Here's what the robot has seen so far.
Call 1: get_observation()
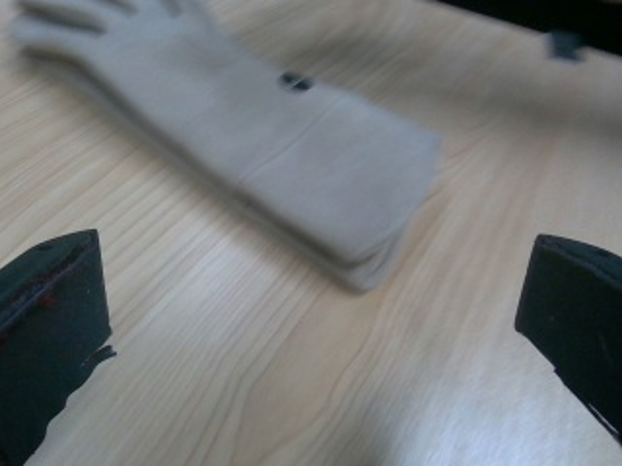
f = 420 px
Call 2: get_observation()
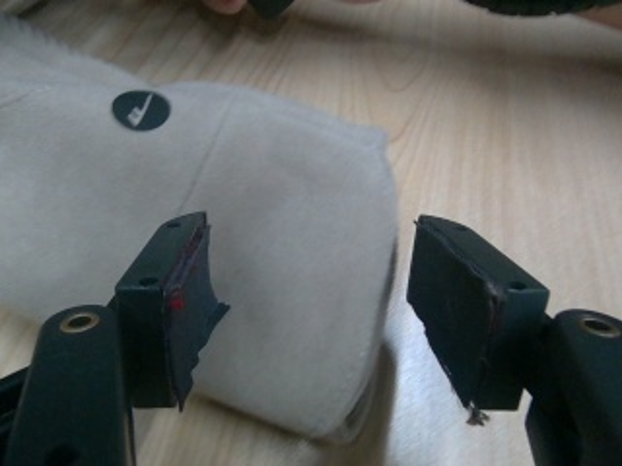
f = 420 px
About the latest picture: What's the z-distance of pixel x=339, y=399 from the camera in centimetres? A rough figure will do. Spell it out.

Ten centimetres.

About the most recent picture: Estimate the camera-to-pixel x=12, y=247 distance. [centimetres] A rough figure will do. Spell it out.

Ten centimetres.

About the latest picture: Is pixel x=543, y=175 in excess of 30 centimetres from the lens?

Nope.

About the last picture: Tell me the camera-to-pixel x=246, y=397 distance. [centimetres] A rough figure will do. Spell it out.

Nine centimetres.

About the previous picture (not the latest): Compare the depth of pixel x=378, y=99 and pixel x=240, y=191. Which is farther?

Pixel x=378, y=99.

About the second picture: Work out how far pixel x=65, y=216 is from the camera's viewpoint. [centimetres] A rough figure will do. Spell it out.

Eleven centimetres.

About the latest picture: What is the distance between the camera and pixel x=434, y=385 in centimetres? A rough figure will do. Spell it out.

Eleven centimetres.

